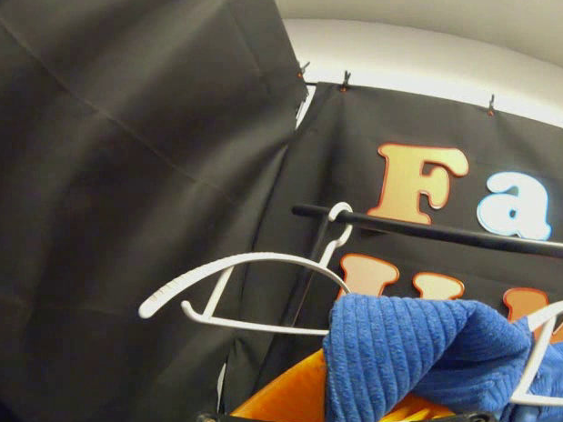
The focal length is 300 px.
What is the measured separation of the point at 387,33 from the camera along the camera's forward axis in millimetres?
1665

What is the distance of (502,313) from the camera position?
0.491 metres

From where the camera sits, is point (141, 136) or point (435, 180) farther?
point (435, 180)

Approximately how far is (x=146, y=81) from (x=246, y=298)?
2.259 ft

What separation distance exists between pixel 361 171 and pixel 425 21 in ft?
5.677

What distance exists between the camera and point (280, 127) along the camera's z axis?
990 mm

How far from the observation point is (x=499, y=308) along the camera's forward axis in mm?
500

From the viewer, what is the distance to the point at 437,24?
1.451 metres

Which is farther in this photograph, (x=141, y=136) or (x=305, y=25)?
(x=305, y=25)

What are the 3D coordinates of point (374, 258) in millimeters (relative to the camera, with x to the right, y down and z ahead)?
(230, 139, 695)

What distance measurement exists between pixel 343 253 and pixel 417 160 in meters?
0.387

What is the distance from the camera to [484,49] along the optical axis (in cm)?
137.8

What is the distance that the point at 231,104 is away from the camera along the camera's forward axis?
0.738 meters

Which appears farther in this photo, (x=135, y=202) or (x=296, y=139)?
(x=296, y=139)

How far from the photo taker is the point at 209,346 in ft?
2.544

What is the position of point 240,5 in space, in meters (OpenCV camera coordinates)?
(-0.150, -0.608, 0.588)

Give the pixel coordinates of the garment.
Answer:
[401,359]

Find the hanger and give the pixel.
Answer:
(534, 363)

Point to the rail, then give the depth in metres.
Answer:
(528, 246), 0.196 metres

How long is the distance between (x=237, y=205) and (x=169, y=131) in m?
0.354
